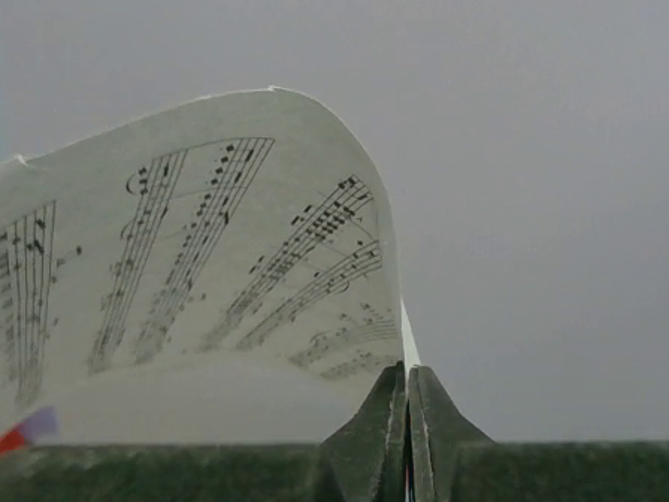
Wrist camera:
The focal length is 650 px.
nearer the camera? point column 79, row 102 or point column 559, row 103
Point column 559, row 103
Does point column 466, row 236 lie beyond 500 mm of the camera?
Yes
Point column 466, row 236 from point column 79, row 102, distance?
411 mm
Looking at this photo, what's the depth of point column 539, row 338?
683 mm
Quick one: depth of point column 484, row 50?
579 mm
